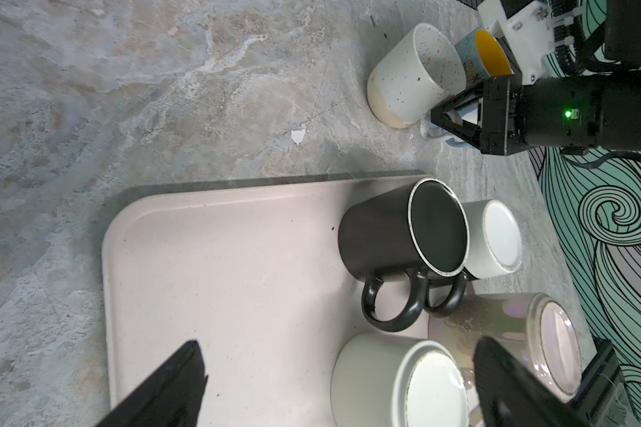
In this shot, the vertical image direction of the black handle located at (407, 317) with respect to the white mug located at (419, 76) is down.
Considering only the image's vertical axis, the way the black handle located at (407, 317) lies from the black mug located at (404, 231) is down.
